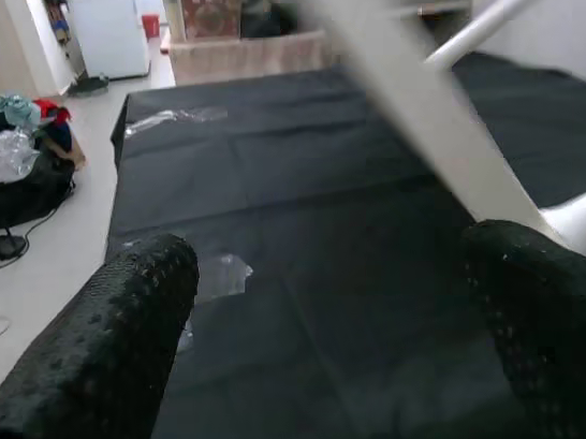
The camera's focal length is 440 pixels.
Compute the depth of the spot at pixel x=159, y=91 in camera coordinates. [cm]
86.9
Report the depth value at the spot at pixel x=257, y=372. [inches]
10.2
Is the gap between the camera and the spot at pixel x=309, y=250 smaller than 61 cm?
yep
